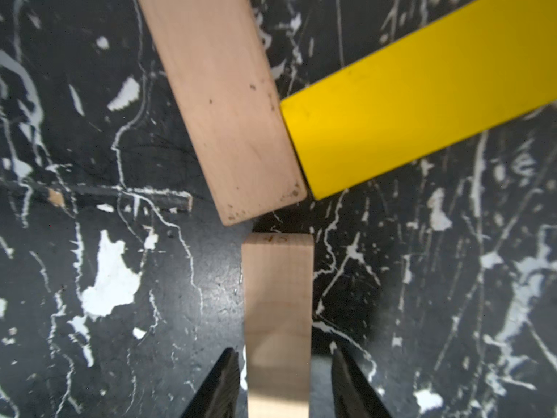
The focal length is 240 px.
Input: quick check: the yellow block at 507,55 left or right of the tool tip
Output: Right.
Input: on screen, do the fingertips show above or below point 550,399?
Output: The fingertips appear above point 550,399 in the frame.
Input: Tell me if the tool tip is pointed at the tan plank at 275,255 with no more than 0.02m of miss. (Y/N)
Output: N
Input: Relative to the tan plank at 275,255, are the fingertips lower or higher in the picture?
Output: In the picture, the fingertips appear lower than the tan plank at 275,255.
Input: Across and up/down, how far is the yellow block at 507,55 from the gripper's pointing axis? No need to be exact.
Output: Move the gripper 6cm to the right and 10cm up.
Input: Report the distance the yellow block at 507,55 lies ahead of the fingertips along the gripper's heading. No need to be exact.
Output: 1cm in the pointing direction.
